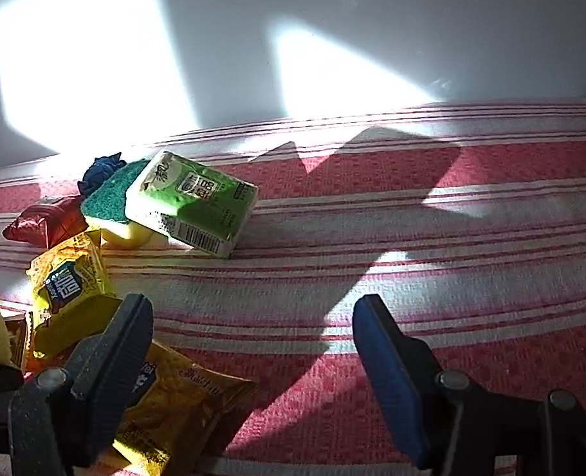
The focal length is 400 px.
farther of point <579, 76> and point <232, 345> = point <579, 76>
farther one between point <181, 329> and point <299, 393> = point <181, 329>
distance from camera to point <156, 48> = 0.34 m
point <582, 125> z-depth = 0.28 m
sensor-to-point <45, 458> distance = 0.05 m
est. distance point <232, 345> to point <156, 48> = 0.30 m
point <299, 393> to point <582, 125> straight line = 0.33 m
